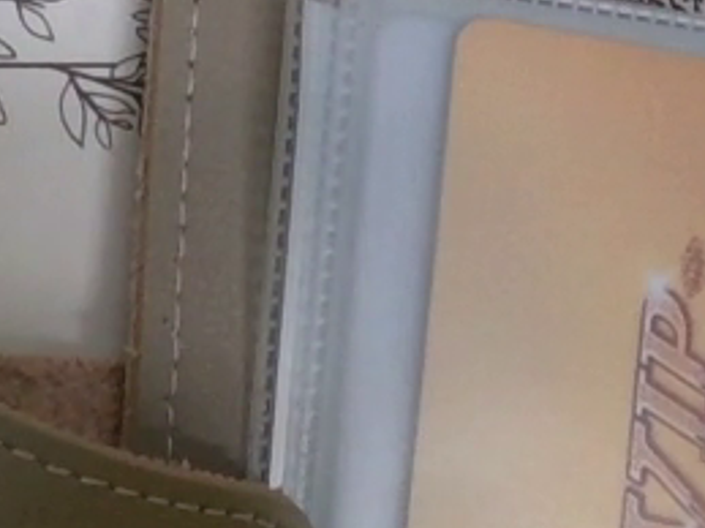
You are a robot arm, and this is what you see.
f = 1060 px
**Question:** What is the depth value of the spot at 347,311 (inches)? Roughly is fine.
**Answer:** The spot at 347,311 sits about 4 in away.

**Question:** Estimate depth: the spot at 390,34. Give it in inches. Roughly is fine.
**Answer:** The depth is 4 in.

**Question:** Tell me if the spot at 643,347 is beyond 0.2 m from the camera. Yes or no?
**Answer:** no

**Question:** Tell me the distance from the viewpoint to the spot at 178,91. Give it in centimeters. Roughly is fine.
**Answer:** Somewhere near 10 cm.

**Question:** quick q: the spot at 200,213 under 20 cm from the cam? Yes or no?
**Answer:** yes

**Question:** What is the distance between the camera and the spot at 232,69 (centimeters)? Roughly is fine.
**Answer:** 10 cm from the camera.

